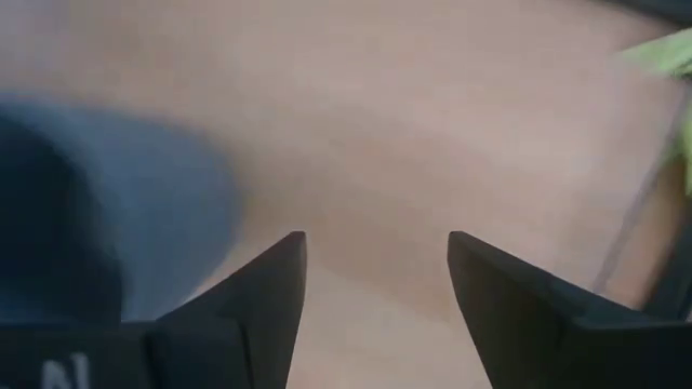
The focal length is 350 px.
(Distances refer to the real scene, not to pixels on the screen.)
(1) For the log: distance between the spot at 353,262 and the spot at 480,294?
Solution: 8.4 centimetres
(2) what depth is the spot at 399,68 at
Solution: 15.4 centimetres
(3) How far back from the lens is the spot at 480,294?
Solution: 8.6 centimetres
